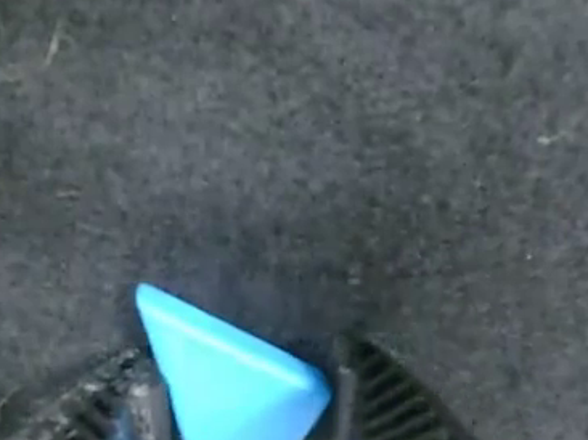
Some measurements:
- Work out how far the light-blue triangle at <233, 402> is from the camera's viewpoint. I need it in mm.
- About 120mm.
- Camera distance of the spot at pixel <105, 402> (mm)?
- About 107mm.
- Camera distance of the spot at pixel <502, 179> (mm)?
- About 124mm.
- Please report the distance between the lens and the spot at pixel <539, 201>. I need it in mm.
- About 127mm.
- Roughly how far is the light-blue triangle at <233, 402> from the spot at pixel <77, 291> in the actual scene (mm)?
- About 32mm.
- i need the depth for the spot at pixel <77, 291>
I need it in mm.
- About 115mm.
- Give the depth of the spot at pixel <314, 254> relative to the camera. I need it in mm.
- About 121mm.
